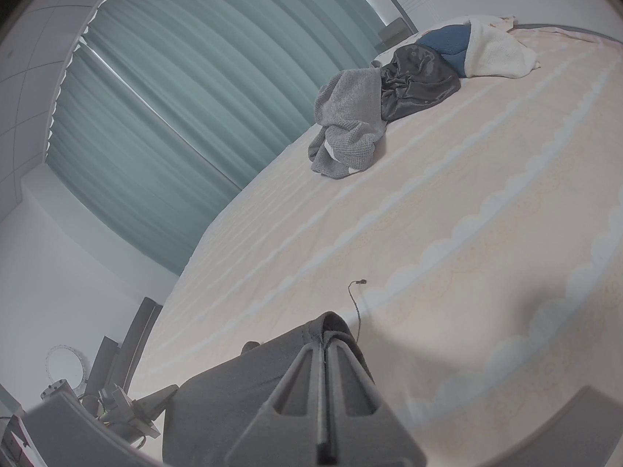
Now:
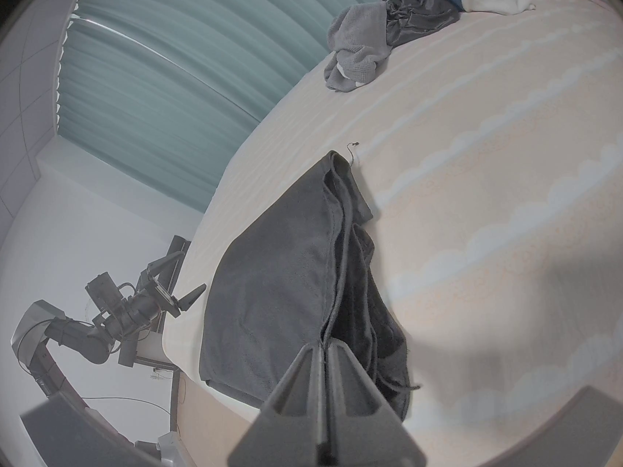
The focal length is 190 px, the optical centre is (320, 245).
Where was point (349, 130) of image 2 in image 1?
[347, 247]
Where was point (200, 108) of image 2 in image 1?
[183, 169]
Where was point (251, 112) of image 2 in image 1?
[232, 179]
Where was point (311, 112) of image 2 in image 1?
[293, 198]
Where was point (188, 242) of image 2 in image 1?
[159, 306]
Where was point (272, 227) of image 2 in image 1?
[241, 400]
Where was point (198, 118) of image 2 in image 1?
[180, 179]
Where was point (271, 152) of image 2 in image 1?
[246, 240]
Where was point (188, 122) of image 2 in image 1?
[170, 182]
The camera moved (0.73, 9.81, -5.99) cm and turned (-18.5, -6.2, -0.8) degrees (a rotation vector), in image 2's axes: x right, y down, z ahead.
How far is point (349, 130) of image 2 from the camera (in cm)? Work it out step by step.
Match in image 1: (347, 247)
Lens distortion: too large to triangulate
Estimated depth: about 22.8 cm
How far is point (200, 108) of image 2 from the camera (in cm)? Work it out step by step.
Match in image 1: (183, 169)
Lens distortion: too large to triangulate
Estimated depth: about 122.4 cm
